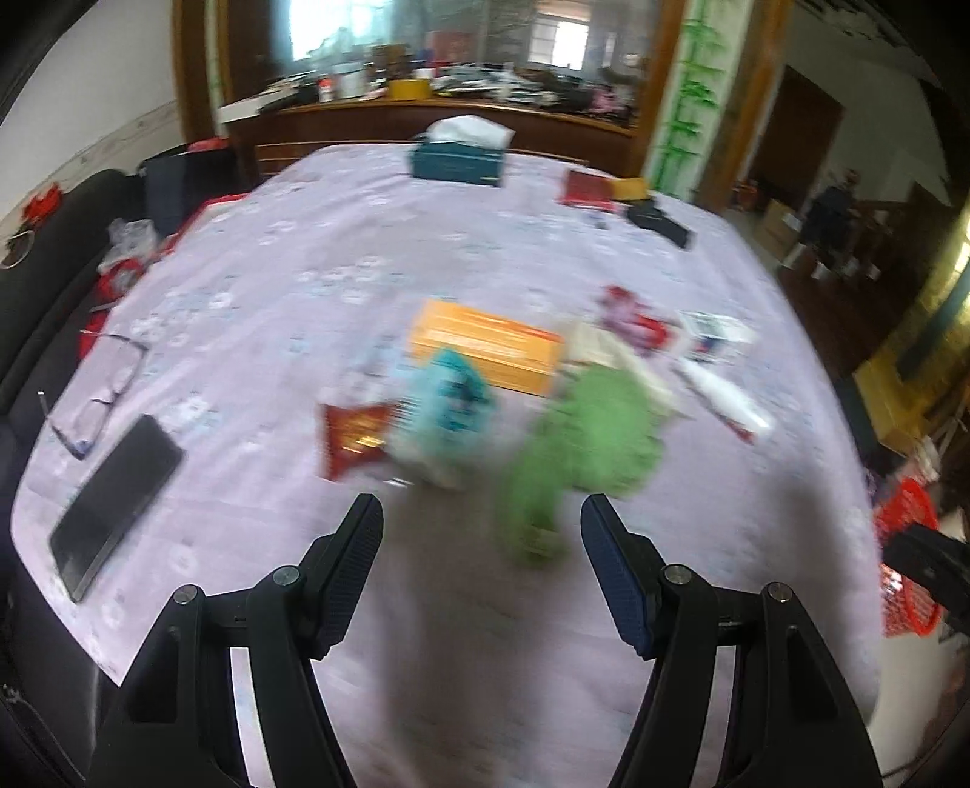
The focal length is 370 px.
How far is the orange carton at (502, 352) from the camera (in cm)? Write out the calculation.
Physical size ≈ 10.5 cm
Endpoints: (415, 326), (554, 368)
Apparent size = sqrt((554 - 415)^2 + (368 - 326)^2) = 145 px
Distance from the camera = focal length * physical size / apparent size = 370 * 10.5 / 145 = 26.8 cm
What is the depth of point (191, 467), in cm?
20.3
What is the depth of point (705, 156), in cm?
73.7
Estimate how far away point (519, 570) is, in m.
0.19
